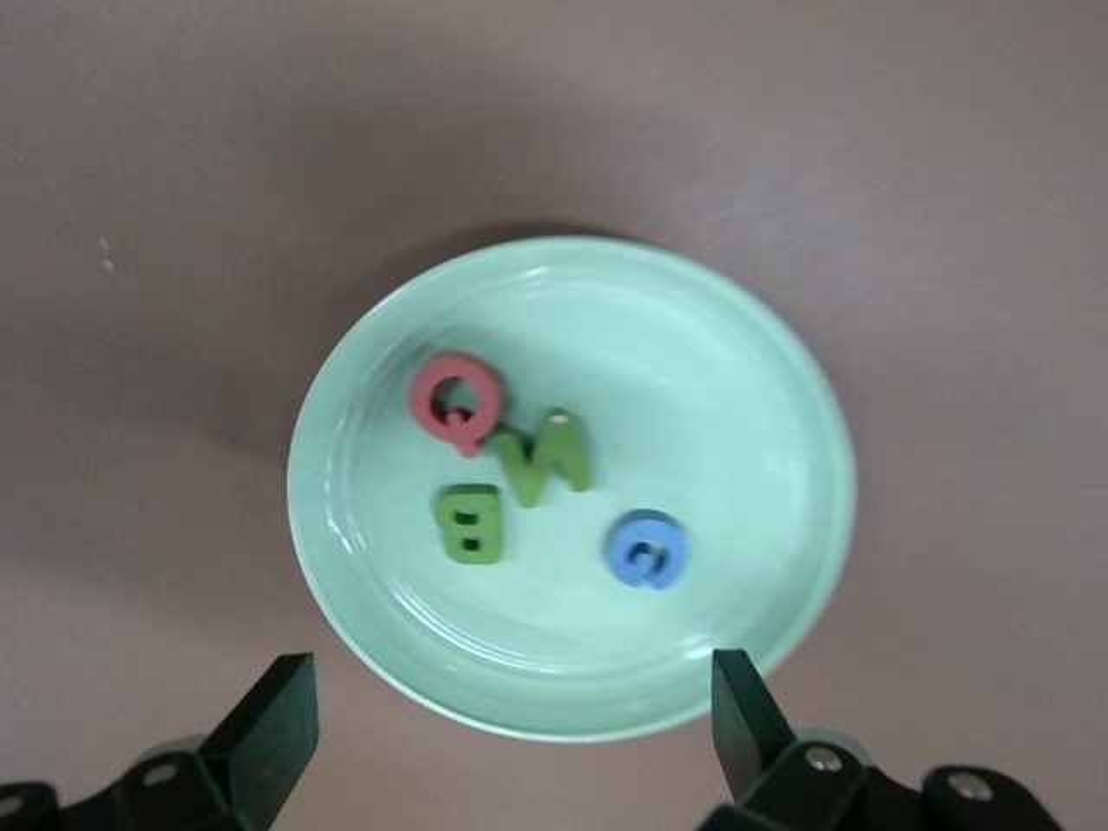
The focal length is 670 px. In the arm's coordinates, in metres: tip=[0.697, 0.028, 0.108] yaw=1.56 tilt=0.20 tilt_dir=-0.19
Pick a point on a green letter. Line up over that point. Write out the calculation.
Green letter: at (560, 449)
Spot straight below the gripper: (535, 500)
Error right in the image ≈ 0.009 m
Error up in the image ≈ 0.020 m
Image right, in the arm's axes = (cos(yaw), sin(yaw)) = (cos(1.56), sin(1.56)) = (0.011, 1.000)
Image up, in the arm's axes = (-sin(yaw), cos(yaw)) = (-1.000, 0.011)
Move = error right × image right + error up × image up = 0.009 × (0.011, 1.000) + 0.020 × (-1.000, 0.011) = (-0.020, 0.009) m
Goal = tip + move = (0.697, 0.028) + (-0.020, 0.009) = (0.677, 0.037) m
Length of the move = √((-0.020)² + 0.009²) = 0.022 m
Lined up to begin with (within 0.02 m)? 0.022 ≥ 0.02, so no
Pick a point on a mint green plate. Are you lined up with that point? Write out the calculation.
Mint green plate: at (705, 411)
Spot straight below the gripper: (535, 500)
Error right in the image ≈ 0.062 m
Error up in the image ≈ 0.034 m
Image right, in the arm's axes = (cos(yaw), sin(yaw)) = (cos(1.56), sin(1.56)) = (0.011, 1.000)
Image up, in the arm's axes = (-sin(yaw), cos(yaw)) = (-1.000, 0.011)
Move = error right × image right + error up × image up = 0.062 × (0.011, 1.000) + 0.034 × (-1.000, 0.011) = (-0.033, 0.062) m
Goal = tip + move = (0.697, 0.028) + (-0.033, 0.062) = (0.664, 0.090) m
Length of the move = √((-0.033)² + 0.062²) = 0.070 m
Lined up (within 0.02 m)? 0.070 ≥ 0.02, so no
